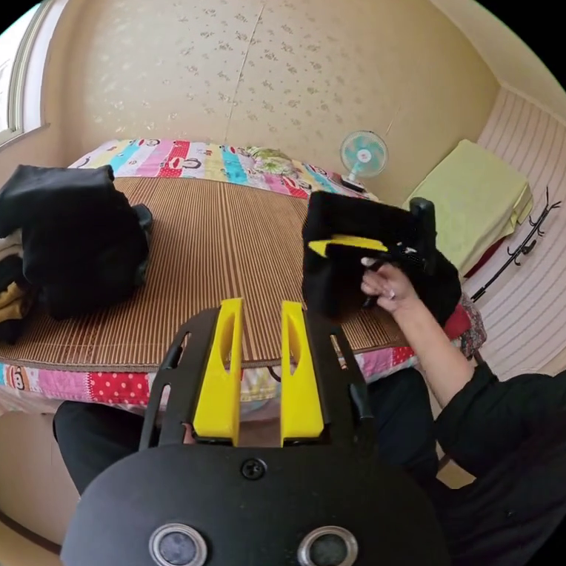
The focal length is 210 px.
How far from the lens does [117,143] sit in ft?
3.380

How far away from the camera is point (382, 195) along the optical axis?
1.964m

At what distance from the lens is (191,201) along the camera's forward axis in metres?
0.676

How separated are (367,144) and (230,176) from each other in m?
1.073

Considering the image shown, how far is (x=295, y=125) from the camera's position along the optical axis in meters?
1.369

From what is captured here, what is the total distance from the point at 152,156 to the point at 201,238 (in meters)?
0.875

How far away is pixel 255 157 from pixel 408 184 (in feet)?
5.366

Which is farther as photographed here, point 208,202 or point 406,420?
point 208,202

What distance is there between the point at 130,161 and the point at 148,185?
415 millimetres

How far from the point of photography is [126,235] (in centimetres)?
31.7

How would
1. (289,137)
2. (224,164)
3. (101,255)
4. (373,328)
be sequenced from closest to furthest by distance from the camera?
(101,255) < (373,328) < (224,164) < (289,137)

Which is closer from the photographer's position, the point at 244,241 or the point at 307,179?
the point at 244,241

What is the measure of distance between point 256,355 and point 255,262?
0.863 ft

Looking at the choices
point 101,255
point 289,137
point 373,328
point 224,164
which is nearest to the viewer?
point 101,255

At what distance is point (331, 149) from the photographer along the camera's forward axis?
1.556 meters

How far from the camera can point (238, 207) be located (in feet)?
2.408

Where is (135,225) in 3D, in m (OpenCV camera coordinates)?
(-0.279, -0.119, 0.336)

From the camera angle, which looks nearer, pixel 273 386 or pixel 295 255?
pixel 273 386

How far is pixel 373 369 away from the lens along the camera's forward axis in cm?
46.2

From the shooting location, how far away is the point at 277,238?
2.180 ft

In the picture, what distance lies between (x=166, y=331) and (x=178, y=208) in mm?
459

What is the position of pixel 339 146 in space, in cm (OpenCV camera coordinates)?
(49.1, -114.9, 154.3)

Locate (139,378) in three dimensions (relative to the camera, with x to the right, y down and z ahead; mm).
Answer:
(-238, 156, 272)
